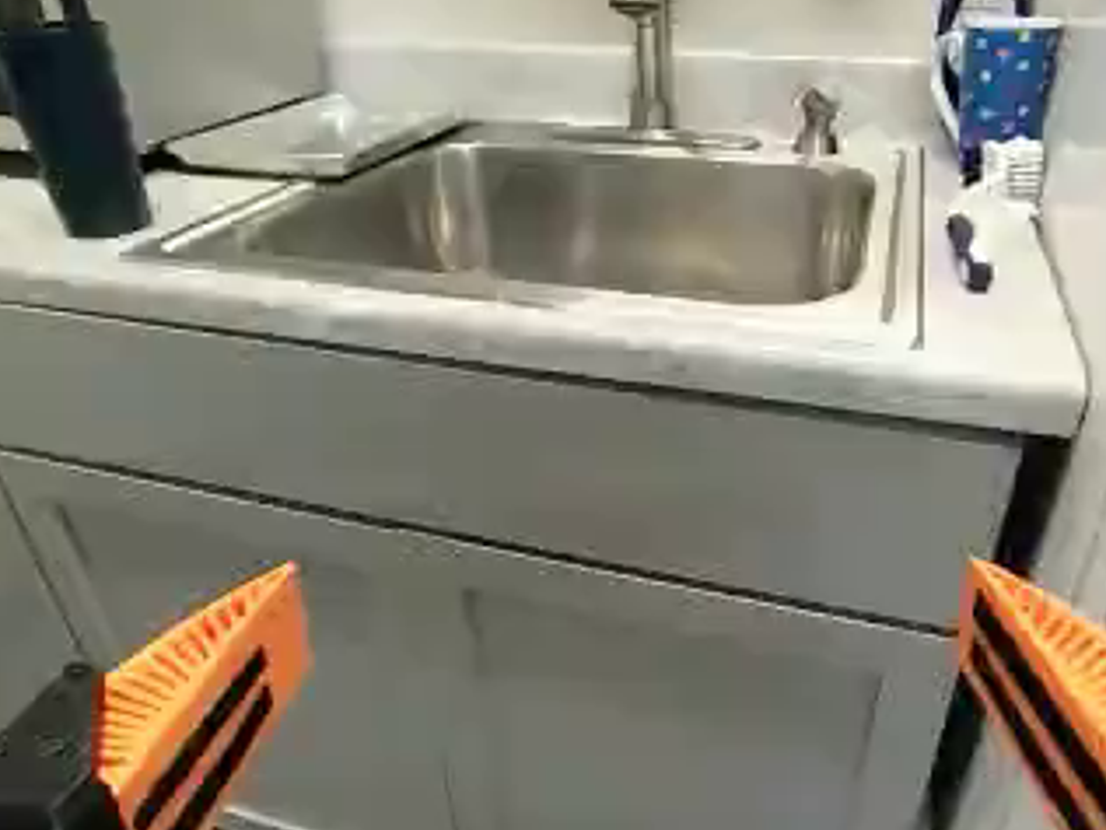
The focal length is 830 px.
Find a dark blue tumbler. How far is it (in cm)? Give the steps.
Pixel: (61, 85)
Edge pixels: (43, 26), (99, 236)
Size in pixels = √((99 - 43)² + (236 - 26)²) = 217 px
Actual size ≈ 16.2 cm
Depth = focal length · actual size / size in pixels = 830 · 16.2 / 217 = 62.0 cm
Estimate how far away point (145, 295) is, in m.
0.63
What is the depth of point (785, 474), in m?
0.54
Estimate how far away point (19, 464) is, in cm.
75.6
